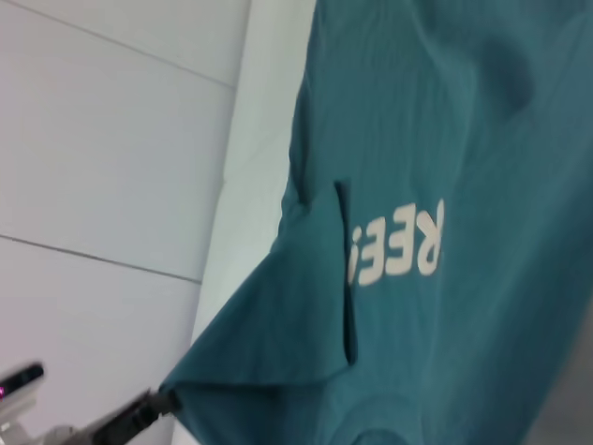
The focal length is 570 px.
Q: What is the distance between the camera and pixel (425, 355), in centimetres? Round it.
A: 37 centimetres
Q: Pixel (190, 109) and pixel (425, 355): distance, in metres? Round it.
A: 0.81 metres
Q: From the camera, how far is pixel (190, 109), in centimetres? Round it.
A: 107 centimetres
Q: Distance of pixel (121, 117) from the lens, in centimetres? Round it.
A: 101 centimetres
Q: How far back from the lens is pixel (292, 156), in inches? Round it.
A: 26 inches
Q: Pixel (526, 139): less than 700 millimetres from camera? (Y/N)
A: Y
